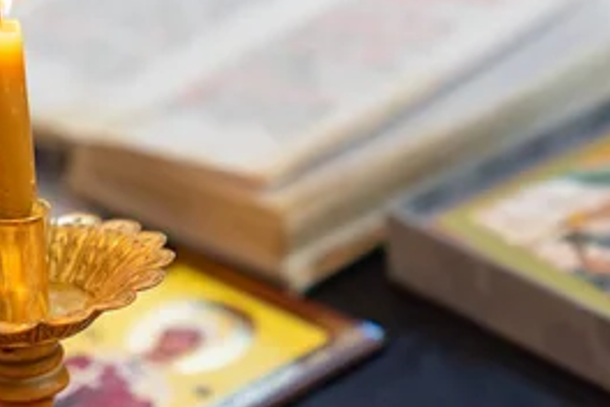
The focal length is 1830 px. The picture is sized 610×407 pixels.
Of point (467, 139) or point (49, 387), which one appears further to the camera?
point (467, 139)

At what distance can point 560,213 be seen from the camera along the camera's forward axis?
0.88 m

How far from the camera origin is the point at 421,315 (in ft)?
2.85

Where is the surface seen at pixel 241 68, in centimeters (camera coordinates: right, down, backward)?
(-3, -7, -100)

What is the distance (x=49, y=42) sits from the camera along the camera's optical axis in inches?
42.7

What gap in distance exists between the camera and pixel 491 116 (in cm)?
97

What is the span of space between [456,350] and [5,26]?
332 mm

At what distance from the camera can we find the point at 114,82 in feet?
3.39

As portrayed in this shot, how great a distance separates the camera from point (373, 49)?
3.28ft

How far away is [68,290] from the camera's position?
0.62m

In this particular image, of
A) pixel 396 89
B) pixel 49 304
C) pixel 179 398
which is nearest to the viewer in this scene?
pixel 49 304

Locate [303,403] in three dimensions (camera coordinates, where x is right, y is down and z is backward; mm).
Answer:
(-1, 88, -805)

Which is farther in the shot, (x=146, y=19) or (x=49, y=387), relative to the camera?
(x=146, y=19)

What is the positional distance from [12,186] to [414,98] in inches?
16.1

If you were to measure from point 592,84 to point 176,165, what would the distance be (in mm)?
251

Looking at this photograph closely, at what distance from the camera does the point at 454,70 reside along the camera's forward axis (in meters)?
0.97

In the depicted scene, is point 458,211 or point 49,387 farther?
point 458,211

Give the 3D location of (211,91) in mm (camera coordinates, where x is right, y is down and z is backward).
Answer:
(-50, -60, -978)

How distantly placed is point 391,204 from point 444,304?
8cm

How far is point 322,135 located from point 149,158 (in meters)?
0.09

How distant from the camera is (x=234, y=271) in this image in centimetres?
90

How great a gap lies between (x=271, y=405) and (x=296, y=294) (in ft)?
0.33

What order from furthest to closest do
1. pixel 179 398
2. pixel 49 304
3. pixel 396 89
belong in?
pixel 396 89
pixel 179 398
pixel 49 304
